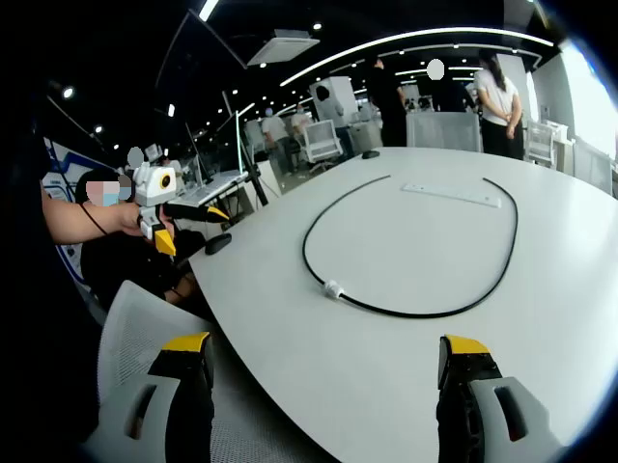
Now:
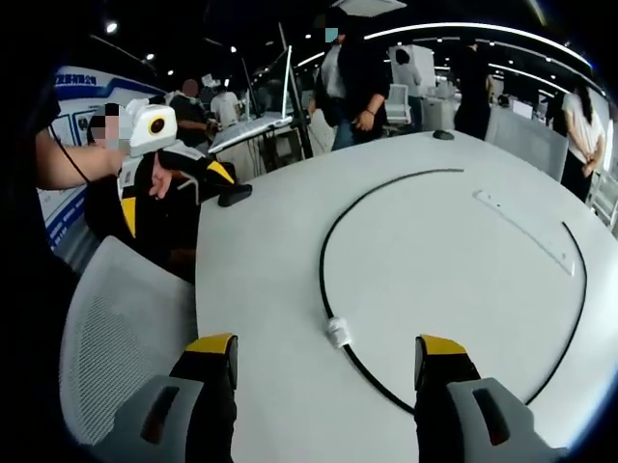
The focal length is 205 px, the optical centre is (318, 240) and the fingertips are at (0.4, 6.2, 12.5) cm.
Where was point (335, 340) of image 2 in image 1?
[332, 294]
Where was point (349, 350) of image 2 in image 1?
[344, 296]
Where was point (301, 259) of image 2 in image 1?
[290, 263]
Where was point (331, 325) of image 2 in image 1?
[326, 287]
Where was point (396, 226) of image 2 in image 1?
[348, 225]
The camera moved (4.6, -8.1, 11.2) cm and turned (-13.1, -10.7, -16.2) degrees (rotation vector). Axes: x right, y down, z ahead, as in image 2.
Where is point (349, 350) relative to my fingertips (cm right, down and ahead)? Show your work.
In image 1: (344, 296)
Lens distortion: too large to triangulate
Depth ≈ 18.6 cm
Right of the camera ≈ 3.1 cm
Down from the camera ≈ 11.3 cm
Offset = (right, down, depth) − fingertips = (3.1, 11.3, 18.6) − (0.4, 6.2, 12.5) = (2.7, 5.1, 6.1) cm
If I closed now, would that point be between the fingertips? no
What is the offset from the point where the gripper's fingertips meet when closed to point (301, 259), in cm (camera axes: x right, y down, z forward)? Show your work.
In image 1: (290, 263)
Lens distortion: small
Without the rotation = (290, 263) rotated by (13.1, 10.7, 16.2) degrees = (329, 213)
Disparity in y = 213 − 259 = -46 px
Pixels from centre = 213 − 240 = -27 px
Depth = (focal length × move down − pixels from centre × move ahead) / disparity = (205 × (-8.1) − (-27) × 11.2) / (-46) = (-1660.5 − (-302.4)) / (-46) = -1358.1 / (-46) = 29.5 cm
Right of the camera ≈ -2.4 cm
Down from the camera ≈ 2.9 cm
Offset = (right, down, depth) − fingertips = (-2.4, 2.9, 29.5) − (0.4, 6.2, 12.5) = (-2.8, -3.3, 17.0) cm
If I closed now, would that point be between the fingertips? no
